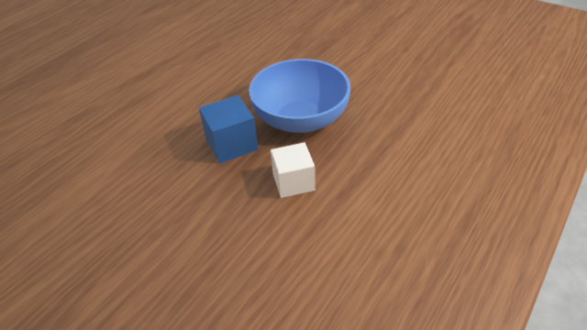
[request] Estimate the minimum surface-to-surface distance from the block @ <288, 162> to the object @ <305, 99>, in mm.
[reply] 22
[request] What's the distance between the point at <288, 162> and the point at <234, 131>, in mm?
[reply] 58
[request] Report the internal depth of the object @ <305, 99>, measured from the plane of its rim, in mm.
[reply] 31
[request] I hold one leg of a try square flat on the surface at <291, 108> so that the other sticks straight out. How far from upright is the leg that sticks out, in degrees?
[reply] 0
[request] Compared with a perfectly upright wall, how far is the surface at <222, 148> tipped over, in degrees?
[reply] 0
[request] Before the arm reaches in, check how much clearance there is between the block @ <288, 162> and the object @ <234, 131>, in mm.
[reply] 33
